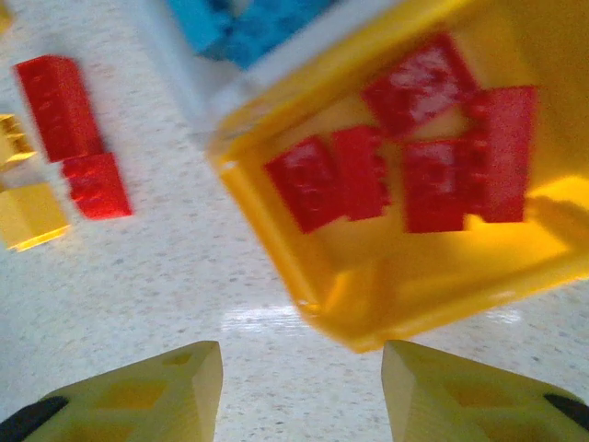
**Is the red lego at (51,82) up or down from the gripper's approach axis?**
up

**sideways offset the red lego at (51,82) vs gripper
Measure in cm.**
left: 16

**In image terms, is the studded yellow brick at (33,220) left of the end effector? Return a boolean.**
true

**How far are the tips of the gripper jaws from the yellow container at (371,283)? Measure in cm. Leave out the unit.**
12

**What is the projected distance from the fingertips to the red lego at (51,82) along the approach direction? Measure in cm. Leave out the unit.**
17

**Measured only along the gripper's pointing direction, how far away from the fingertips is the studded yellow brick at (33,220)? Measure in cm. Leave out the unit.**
17

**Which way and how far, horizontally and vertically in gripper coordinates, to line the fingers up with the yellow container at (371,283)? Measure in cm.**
right: 4 and down: 5

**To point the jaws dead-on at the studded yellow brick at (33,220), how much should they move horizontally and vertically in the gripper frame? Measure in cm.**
left: 19 and down: 4

